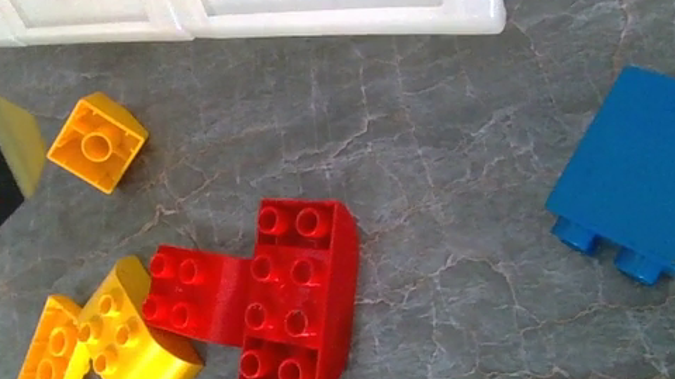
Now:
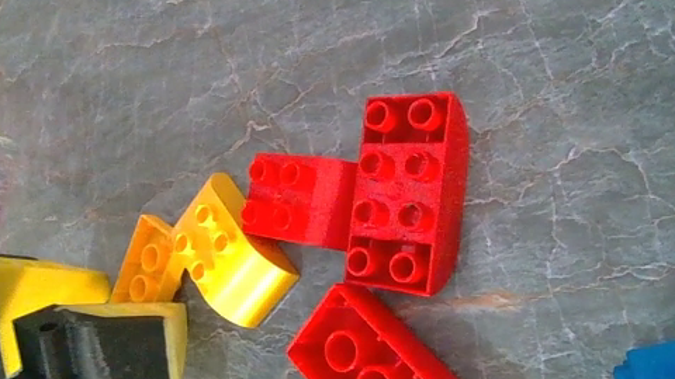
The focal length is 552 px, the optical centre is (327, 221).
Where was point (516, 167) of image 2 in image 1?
[401, 270]
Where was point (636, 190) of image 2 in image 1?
[504, 300]
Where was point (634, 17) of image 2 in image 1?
[502, 135]
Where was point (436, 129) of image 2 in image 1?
[323, 237]
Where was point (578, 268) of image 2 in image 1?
[455, 373]
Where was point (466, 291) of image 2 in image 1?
out of view
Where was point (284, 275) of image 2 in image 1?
[187, 366]
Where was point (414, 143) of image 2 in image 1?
[302, 250]
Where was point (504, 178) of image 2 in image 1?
[390, 280]
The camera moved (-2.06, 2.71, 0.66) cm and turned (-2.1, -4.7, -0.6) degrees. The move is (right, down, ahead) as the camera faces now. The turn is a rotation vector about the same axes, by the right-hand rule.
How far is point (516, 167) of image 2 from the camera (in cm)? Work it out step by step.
In image 1: (401, 270)
Lens distortion: small
Corrected for the turn = (401, 270) rotated by (2.1, 4.7, 0.6) degrees = (447, 251)
Parallax in y = 251 - 167 = 84 px
Pixels from centre = 251 - 221 = 30 px
Depth = (focal length × move down - pixels from centre × move ahead) / parallax = (552 × 2.71 - 30 × 0.66) / 84 = (1495.92 - 19.8) / 84 = 1476.12 / 84 = 17.6 cm
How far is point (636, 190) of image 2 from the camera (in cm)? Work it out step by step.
In image 1: (504, 300)
Lens distortion: small
Corrected for the turn = (504, 300) rotated by (2.1, 4.7, 0.6) degrees = (554, 284)
Parallax in y = 284 - 190 = 94 px
Pixels from centre = 284 - 221 = 63 px
Depth = (focal length × move down - pixels from centre × move ahead) / parallax = (552 × 2.71 - 63 × 0.66) / 94 = (1495.92 - 41.58) / 94 = 1454.34 / 94 = 15.5 cm
